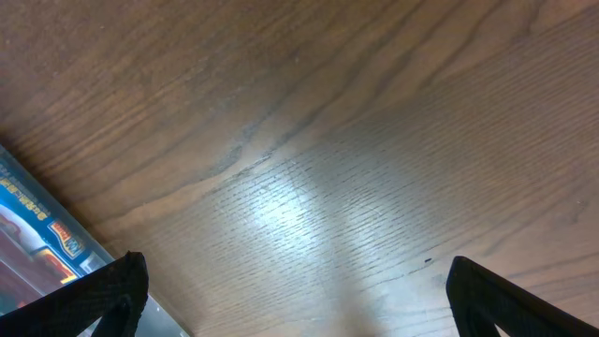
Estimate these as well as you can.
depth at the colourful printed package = 24 centimetres
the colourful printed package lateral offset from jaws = Left by 20 centimetres
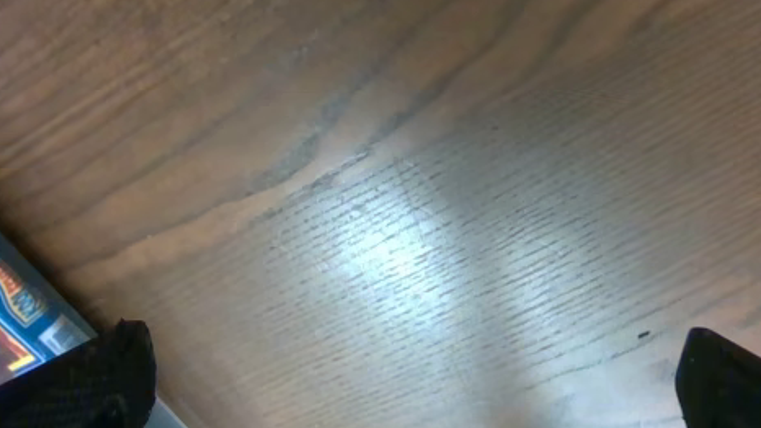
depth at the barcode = 26 centimetres
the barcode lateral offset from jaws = Left by 17 centimetres
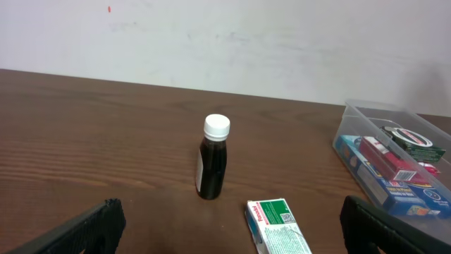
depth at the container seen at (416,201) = 31 centimetres
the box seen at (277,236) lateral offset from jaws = Right by 6 centimetres
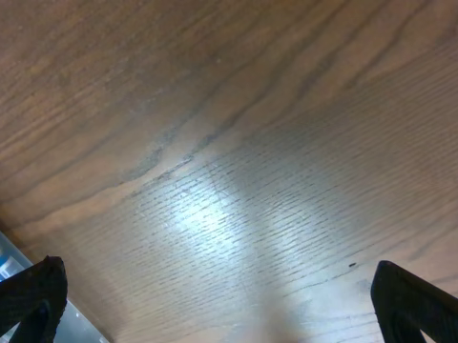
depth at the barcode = 25 centimetres
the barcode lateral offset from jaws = Left by 18 centimetres
